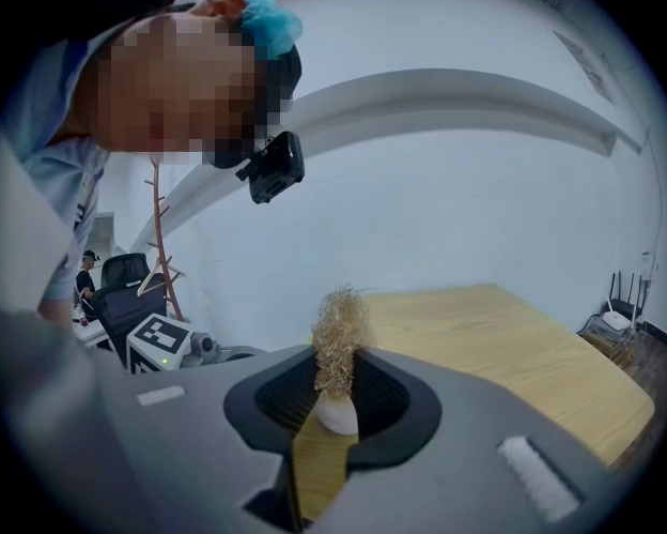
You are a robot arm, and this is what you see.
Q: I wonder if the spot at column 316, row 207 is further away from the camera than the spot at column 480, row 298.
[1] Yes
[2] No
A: [1]
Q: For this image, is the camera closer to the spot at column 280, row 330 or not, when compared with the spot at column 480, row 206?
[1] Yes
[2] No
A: [2]
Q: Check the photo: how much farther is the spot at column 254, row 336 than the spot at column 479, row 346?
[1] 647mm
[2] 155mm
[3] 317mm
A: [1]
